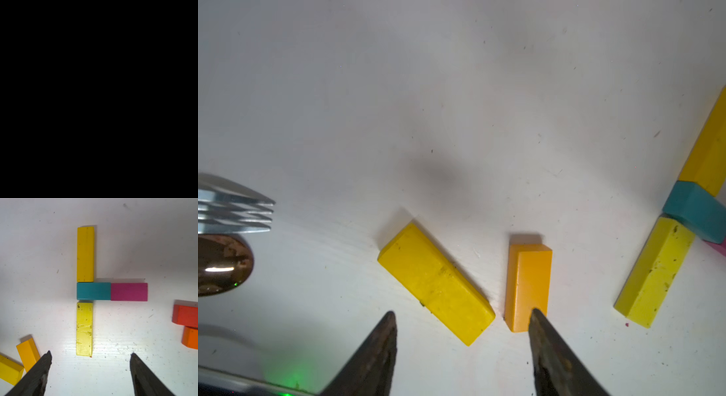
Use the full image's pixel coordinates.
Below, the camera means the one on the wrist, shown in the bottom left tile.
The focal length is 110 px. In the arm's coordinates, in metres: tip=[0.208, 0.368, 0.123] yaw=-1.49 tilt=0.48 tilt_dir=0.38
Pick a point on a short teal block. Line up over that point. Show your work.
Short teal block: at (93, 291)
Going straight down, the gripper lands at: (97, 325)
Gap right in the picture ≈ -0.006 m
Gap up in the picture ≈ 0.059 m
Picture right, in the arm's axes = (cos(yaw), sin(yaw)) = (cos(-1.49), sin(-1.49)) = (0.081, -0.997)
Picture up, in the arm's axes = (-sin(yaw), cos(yaw)) = (0.997, 0.081)
Move = gap right × picture right + gap up × picture up = -0.006 × (0.081, -0.997) + 0.059 × (0.997, 0.081) = (0.058, 0.011) m
New position = tip + move = (0.208, 0.368) + (0.058, 0.011) = (0.266, 0.379) m
Length of the move = √(0.058² + 0.011²) = 0.059 m
Lined up to begin with (within 0.02 m)? 0.059 ≥ 0.02, so no
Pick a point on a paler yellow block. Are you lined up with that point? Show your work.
Paler yellow block: at (84, 329)
Going straight down, the gripper lands at: (97, 325)
Gap right in the picture ≈ -0.021 m
Gap up in the picture ≈ -0.004 m
Picture right, in the arm's axes = (cos(yaw), sin(yaw)) = (cos(-1.49), sin(-1.49)) = (0.081, -0.997)
Picture up, in the arm's axes = (-sin(yaw), cos(yaw)) = (0.997, 0.081)
Move = gap right × picture right + gap up × picture up = -0.021 × (0.081, -0.997) + (-0.004) × (0.997, 0.081) = (-0.006, 0.021) m
New position = tip + move = (0.208, 0.368) + (-0.006, 0.021) = (0.202, 0.389) m
Length of the move = √((-0.006)² + 0.021²) = 0.022 m
Lined up (within 0.02 m)? 0.022 ≥ 0.02, so no
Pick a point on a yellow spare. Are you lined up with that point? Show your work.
Yellow spare: at (1, 366)
Going straight down, the gripper lands at: (97, 325)
Gap right in the picture ≈ -0.188 m
Gap up in the picture ≈ -0.083 m
Picture right, in the arm's axes = (cos(yaw), sin(yaw)) = (cos(-1.49), sin(-1.49)) = (0.081, -0.997)
Picture up, in the arm's axes = (-sin(yaw), cos(yaw)) = (0.997, 0.081)
Move = gap right × picture right + gap up × picture up = -0.188 × (0.081, -0.997) + (-0.083) × (0.997, 0.081) = (-0.098, 0.181) m
New position = tip + move = (0.208, 0.368) + (-0.098, 0.181) = (0.110, 0.549) m
Length of the move = √((-0.098)² + 0.181²) = 0.206 m
Lined up (within 0.02 m)? 0.206 ≥ 0.02, so no
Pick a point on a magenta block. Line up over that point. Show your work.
Magenta block: at (129, 292)
Going straight down, the gripper lands at: (97, 325)
Gap right in the picture ≈ 0.053 m
Gap up in the picture ≈ 0.058 m
Picture right, in the arm's axes = (cos(yaw), sin(yaw)) = (cos(-1.49), sin(-1.49)) = (0.081, -0.997)
Picture up, in the arm's axes = (-sin(yaw), cos(yaw)) = (0.997, 0.081)
Move = gap right × picture right + gap up × picture up = 0.053 × (0.081, -0.997) + 0.058 × (0.997, 0.081) = (0.062, -0.048) m
New position = tip + move = (0.208, 0.368) + (0.062, -0.048) = (0.270, 0.320) m
Length of the move = √(0.062² + (-0.048)²) = 0.078 m
Lined up to begin with (within 0.02 m)? 0.078 ≥ 0.02, so no
